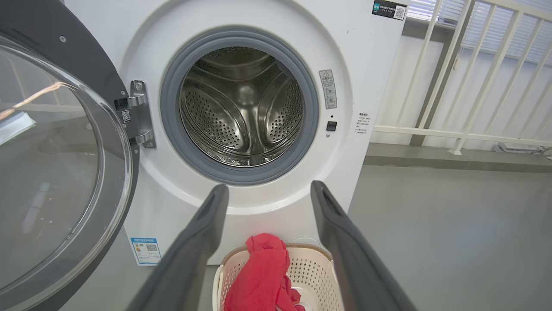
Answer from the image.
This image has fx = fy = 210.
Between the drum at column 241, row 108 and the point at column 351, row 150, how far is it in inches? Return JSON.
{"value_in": 16.2}
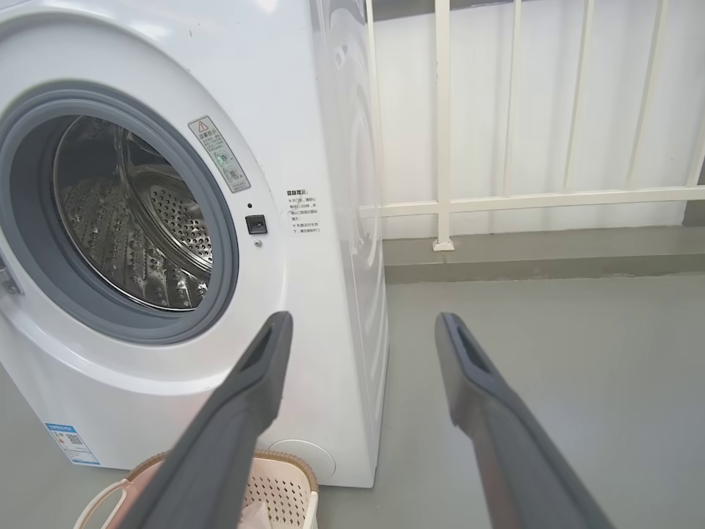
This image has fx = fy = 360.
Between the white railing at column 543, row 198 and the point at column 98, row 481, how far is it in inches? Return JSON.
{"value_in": 47.5}
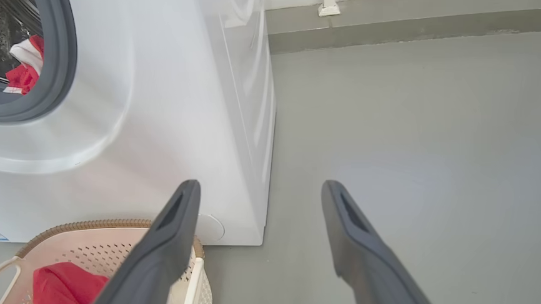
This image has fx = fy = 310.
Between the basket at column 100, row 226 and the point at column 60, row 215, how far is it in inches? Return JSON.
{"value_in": 4.1}
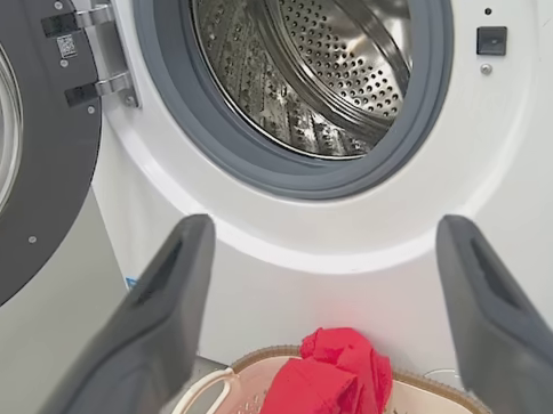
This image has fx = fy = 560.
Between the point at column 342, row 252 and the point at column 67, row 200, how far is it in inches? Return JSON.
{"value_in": 10.9}
